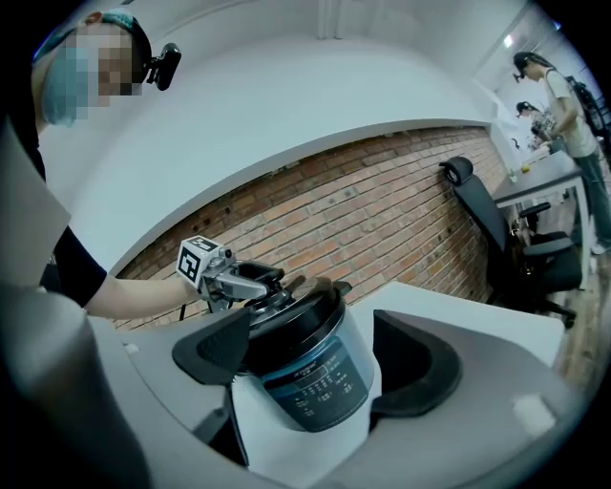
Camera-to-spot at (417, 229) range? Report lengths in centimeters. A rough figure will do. 62 centimeters
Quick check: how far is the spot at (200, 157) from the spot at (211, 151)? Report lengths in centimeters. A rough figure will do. 6 centimeters
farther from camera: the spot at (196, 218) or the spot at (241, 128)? The spot at (196, 218)
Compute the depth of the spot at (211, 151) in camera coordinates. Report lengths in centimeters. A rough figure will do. 50 centimeters
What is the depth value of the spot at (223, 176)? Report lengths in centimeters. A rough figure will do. 49 centimeters
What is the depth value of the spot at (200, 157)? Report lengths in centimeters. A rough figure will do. 49 centimeters
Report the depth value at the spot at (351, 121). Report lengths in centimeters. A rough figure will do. 52 centimeters
